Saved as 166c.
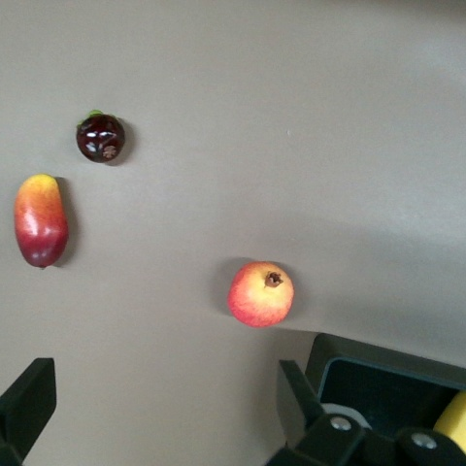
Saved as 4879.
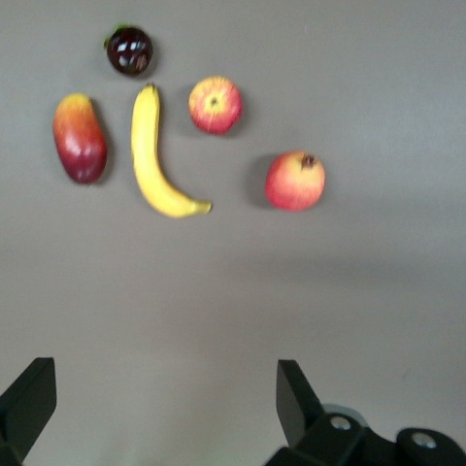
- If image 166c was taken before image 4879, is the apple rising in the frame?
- Yes
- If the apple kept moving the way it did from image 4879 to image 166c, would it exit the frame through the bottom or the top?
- The bottom
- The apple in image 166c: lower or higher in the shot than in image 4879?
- Lower
